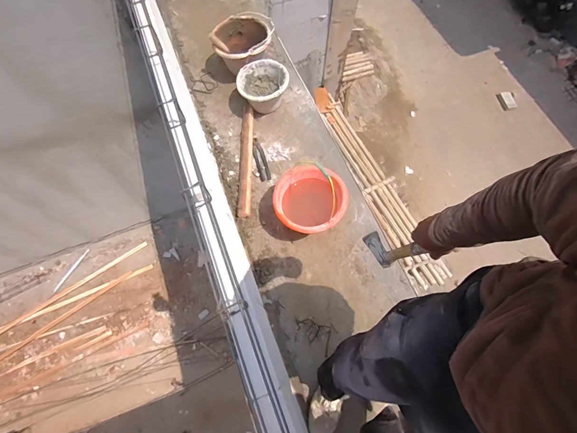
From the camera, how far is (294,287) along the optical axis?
49.50 inches

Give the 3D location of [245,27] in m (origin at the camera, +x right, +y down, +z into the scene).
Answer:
(-0.219, -0.970, 1.574)

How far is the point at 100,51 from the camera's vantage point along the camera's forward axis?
6.942ft

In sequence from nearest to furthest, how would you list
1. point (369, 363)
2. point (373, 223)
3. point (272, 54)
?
point (369, 363)
point (373, 223)
point (272, 54)

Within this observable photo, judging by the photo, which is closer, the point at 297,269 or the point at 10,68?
the point at 297,269

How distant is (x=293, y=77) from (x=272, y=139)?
0.405 metres

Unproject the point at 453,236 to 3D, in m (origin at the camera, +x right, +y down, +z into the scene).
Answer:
(0.278, 0.034, 0.513)

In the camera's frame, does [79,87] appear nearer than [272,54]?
No

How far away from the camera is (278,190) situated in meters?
1.236

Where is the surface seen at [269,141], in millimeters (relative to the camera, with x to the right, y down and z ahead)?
(-94, -369, 1510)

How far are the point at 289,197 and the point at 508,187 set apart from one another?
3.708ft

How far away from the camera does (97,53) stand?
213.3 cm

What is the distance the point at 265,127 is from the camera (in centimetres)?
153.3

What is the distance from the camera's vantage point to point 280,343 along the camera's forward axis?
1.163m

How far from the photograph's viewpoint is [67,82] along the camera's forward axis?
7.407 feet

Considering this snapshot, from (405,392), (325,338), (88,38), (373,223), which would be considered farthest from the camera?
(88,38)

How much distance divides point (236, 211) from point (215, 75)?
2.711 ft

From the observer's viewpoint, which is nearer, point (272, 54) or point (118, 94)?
point (272, 54)

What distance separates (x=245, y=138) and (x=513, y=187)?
1.223 meters

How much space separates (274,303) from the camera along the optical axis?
3.990 ft

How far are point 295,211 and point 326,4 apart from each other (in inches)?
76.53

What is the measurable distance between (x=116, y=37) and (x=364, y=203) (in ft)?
6.542

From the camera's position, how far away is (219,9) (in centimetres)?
185.6
